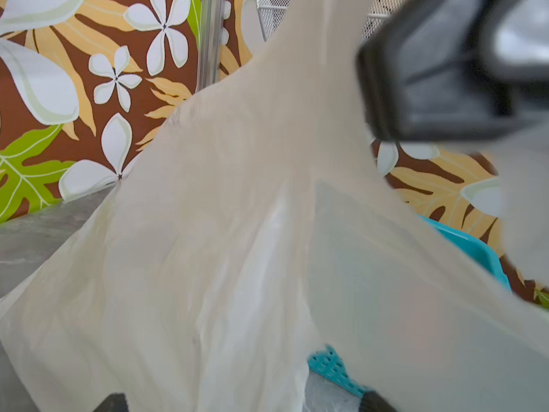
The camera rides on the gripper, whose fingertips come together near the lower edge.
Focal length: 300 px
lateral correction for the teal basket at (325, 362):
8.8 centimeters right
the teal basket at (325, 362) distance to camera:
31.4 centimeters
